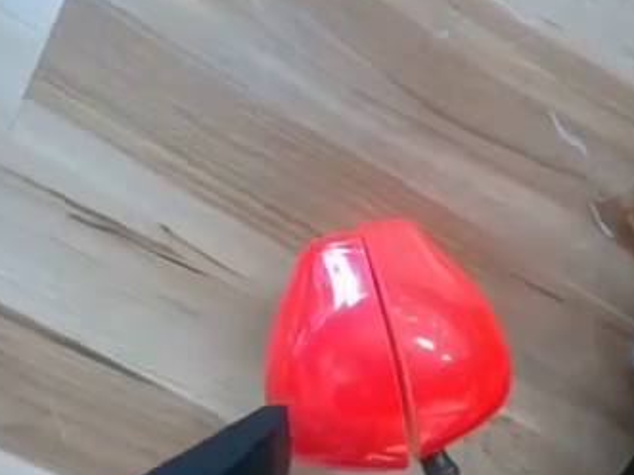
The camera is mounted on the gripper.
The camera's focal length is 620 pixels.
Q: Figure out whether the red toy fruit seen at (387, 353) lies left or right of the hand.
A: left
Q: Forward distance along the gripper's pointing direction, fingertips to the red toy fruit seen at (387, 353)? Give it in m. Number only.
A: 0.025
